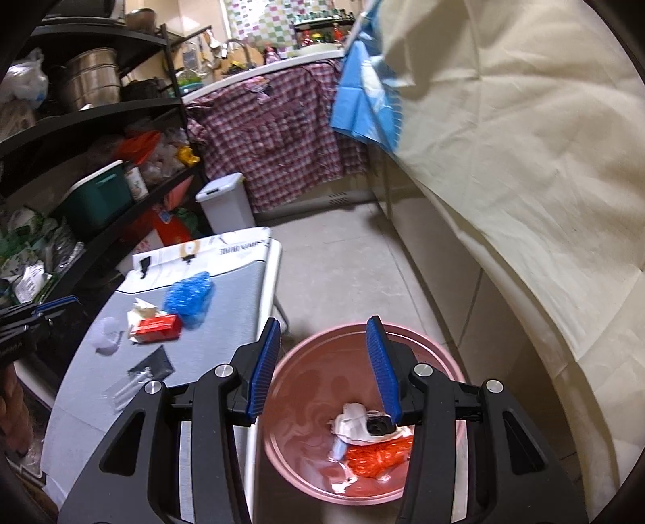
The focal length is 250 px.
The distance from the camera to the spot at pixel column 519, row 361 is 22 centimeters.
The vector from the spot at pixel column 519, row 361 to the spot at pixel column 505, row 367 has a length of 4 centimeters.
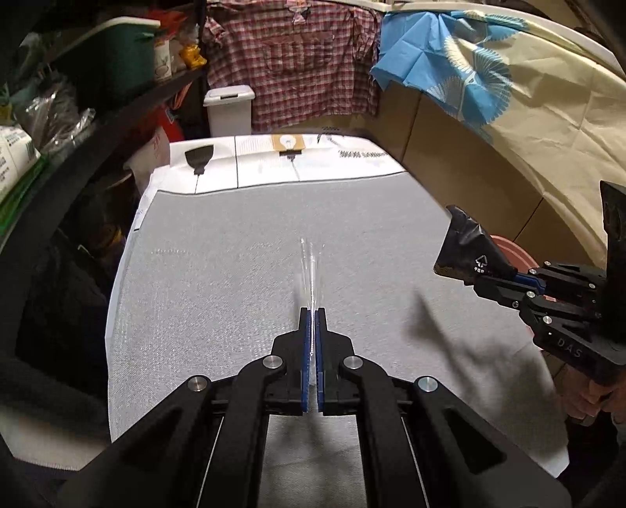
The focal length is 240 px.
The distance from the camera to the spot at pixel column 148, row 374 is 15 centimeters.
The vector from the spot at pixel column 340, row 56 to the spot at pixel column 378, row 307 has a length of 112 centimeters.
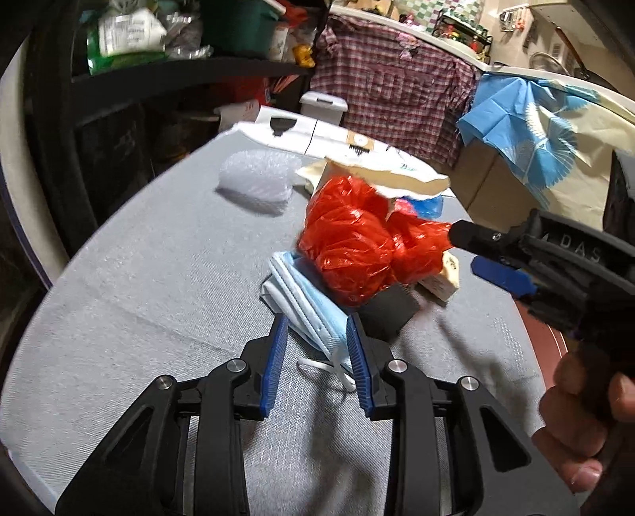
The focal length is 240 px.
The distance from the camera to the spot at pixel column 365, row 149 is 44 centimeters.
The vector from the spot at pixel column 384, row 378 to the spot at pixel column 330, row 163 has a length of 16 centimeters.
